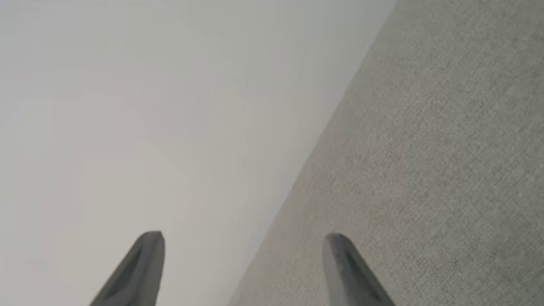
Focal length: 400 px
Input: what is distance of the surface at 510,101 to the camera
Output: 193 millimeters
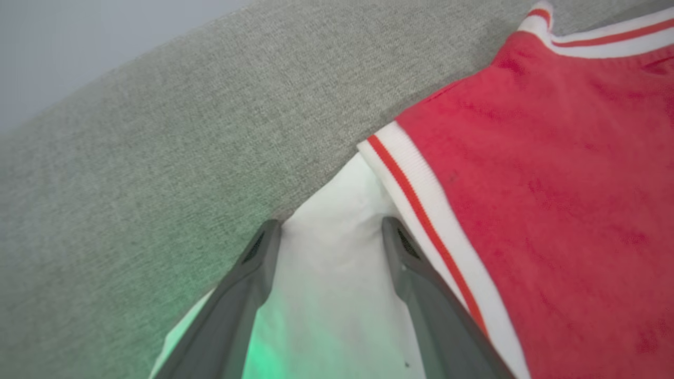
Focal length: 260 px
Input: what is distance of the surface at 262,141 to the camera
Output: 117 millimeters
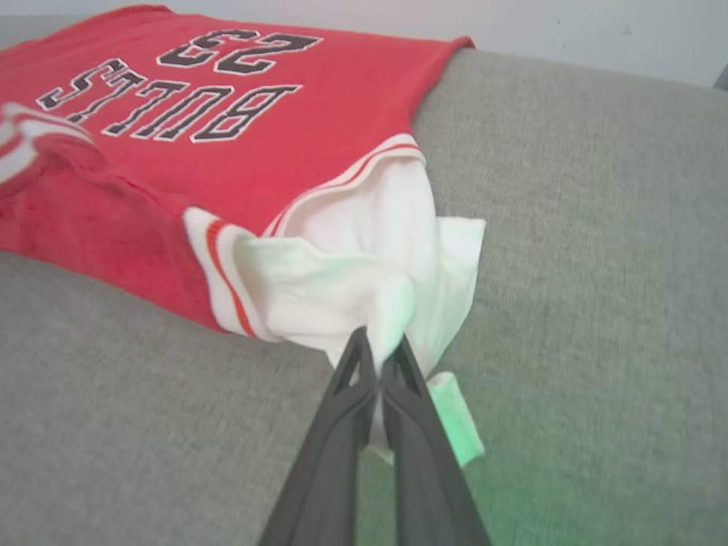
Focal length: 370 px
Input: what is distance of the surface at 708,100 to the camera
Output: 218 millimeters
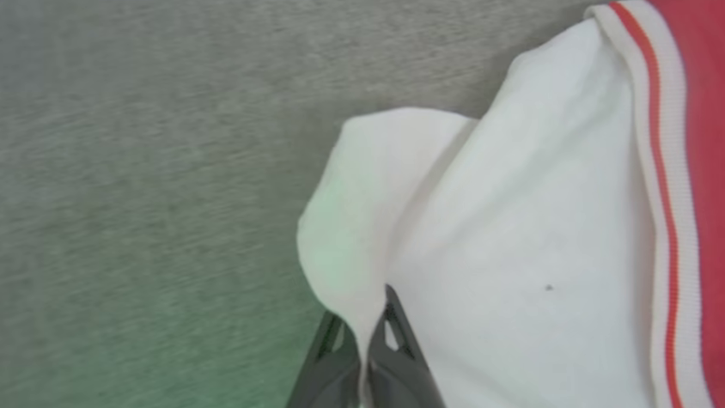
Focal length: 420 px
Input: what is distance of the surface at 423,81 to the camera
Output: 144 millimeters
